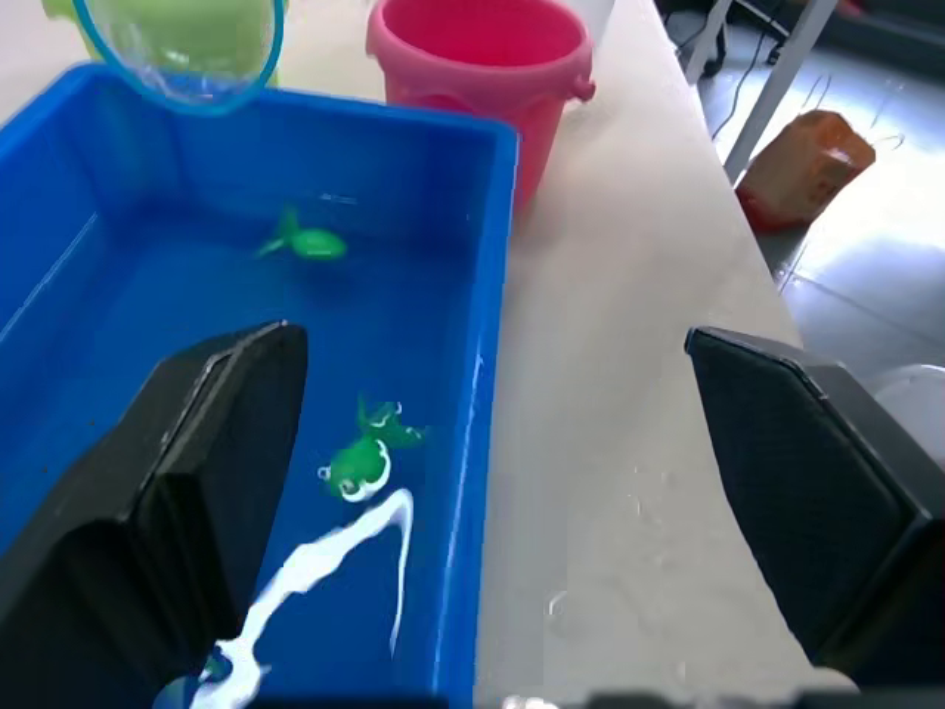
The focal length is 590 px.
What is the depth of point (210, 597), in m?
0.067
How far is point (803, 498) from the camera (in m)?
0.070
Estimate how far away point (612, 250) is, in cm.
34.7
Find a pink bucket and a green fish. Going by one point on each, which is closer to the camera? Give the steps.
Pink bucket: at (445, 65), depth ≈ 26.4 cm
Green fish: at (359, 471), depth ≈ 21.3 cm
Compare the depths: 21.3 < 26.4
Closer to the camera: green fish
